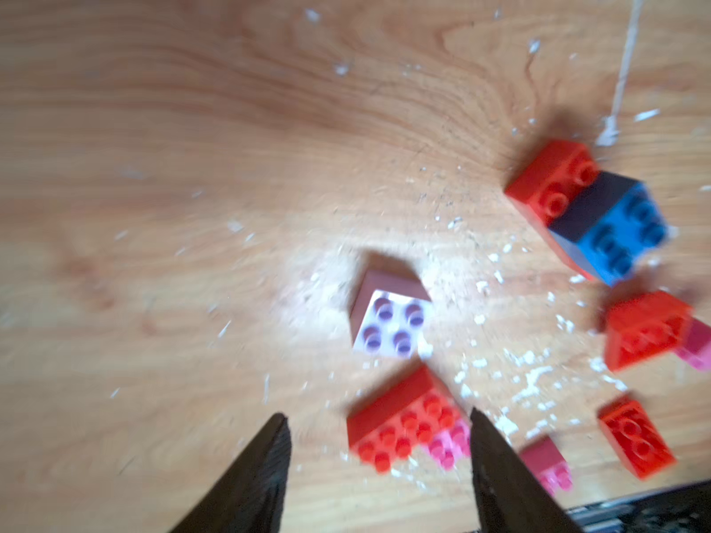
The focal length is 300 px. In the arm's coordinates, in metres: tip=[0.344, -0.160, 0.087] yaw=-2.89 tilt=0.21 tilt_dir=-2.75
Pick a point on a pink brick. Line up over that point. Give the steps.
Pink brick: at (543, 458)
Where the gripper would land: (350, 315)
Error right in the image ≈ 0.148 m
Error up in the image ≈ -0.150 m
Image right, in the arm's axes = (cos(yaw), sin(yaw)) = (cos(-2.89), sin(-2.89)) = (-0.969, -0.249)
Image up, in the arm's axes = (-sin(yaw), cos(yaw)) = (0.249, -0.969)
Move = error right × image right + error up × image up = 0.148 × (-0.969, -0.249) + (-0.150) × (0.249, -0.969) = (-0.181, 0.108) m
New position = tip + move = (0.344, -0.160) + (-0.181, 0.108) = (0.163, -0.052) m
Distance to move = √((-0.181)² + 0.108²) = 0.211 m
Lined up before moving (within 0.02 m)? 0.211 ≥ 0.02, so no
